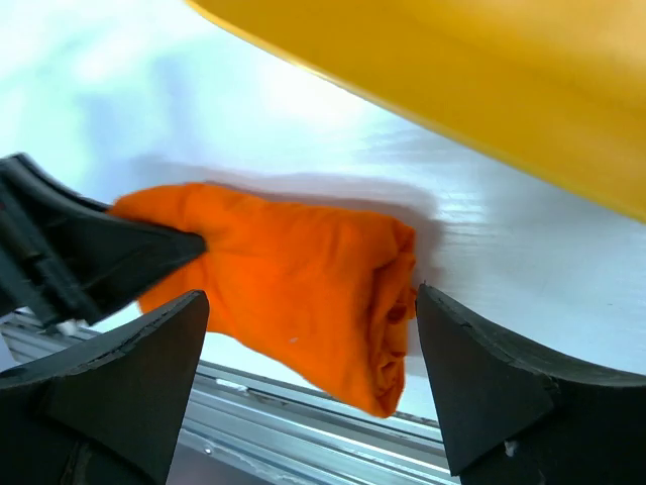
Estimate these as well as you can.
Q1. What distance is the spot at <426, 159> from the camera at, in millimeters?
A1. 198mm

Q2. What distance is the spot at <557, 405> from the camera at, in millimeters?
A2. 60mm

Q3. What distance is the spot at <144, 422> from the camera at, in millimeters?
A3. 97mm

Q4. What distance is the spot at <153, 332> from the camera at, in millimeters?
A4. 103mm

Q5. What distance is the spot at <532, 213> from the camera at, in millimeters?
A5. 183mm

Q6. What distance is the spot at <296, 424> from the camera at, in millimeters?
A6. 333mm

